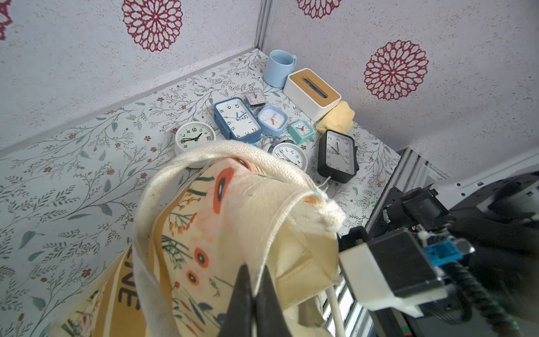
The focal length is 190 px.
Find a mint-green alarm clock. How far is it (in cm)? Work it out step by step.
Location: (302, 131)
Opposite edges: (294, 122), (308, 139)
Size in pixels = √((308 − 294)² + (139 − 122)²) = 22 px
Actual size ≈ 7.0 cm
Distance from the camera = focal length × actual size ÷ size in pixels = 190 × 7.0 ÷ 22 = 60.5 cm
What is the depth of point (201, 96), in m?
0.612
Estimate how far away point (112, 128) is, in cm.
49.6
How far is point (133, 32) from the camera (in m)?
0.482
